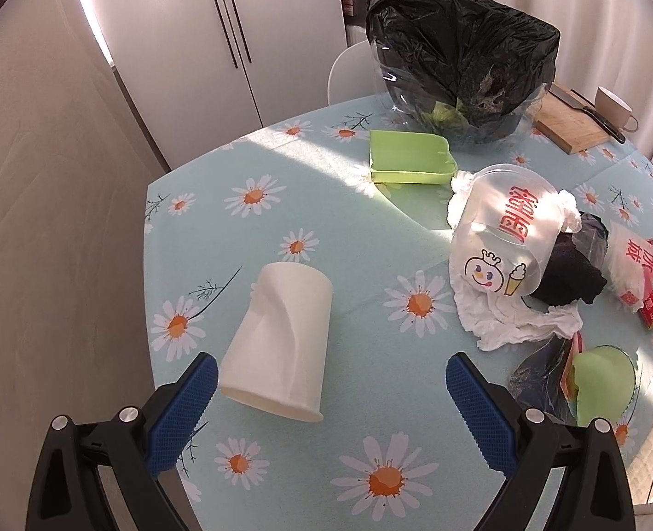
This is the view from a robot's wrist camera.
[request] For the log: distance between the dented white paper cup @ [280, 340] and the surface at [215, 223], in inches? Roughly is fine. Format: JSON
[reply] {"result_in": 7}
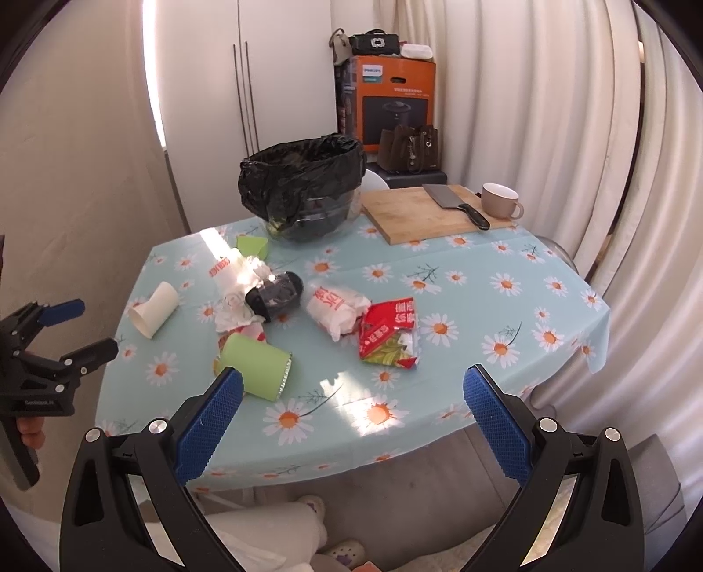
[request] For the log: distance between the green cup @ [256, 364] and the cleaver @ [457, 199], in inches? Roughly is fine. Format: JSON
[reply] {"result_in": 25}
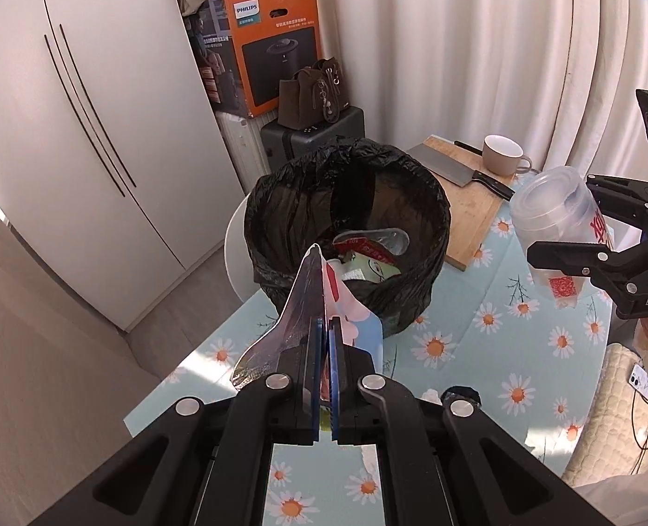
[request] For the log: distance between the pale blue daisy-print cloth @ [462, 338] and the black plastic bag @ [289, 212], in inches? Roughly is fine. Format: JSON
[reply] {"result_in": 13}
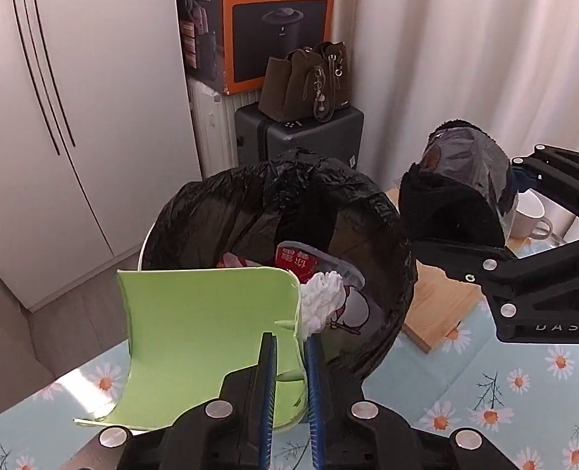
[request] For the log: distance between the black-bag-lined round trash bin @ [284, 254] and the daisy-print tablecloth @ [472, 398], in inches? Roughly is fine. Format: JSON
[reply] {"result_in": 12}
